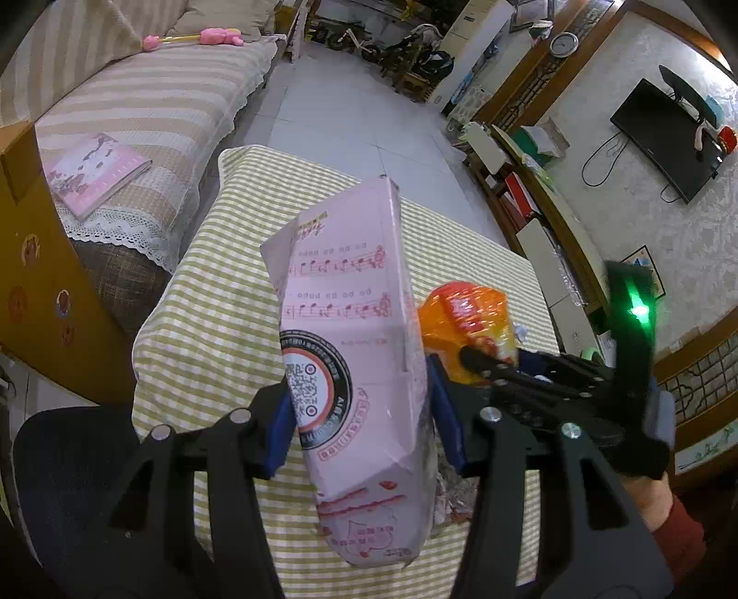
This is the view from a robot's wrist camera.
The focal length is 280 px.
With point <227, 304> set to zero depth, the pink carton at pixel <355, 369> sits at -104 millimeters.
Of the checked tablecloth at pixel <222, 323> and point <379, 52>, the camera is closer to the checked tablecloth at pixel <222, 323>.
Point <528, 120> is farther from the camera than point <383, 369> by 1589 millimeters.
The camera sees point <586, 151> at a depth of 1284 millimeters.
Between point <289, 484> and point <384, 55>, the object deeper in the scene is point <384, 55>.
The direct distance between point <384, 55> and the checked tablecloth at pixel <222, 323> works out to 3957 millimeters.
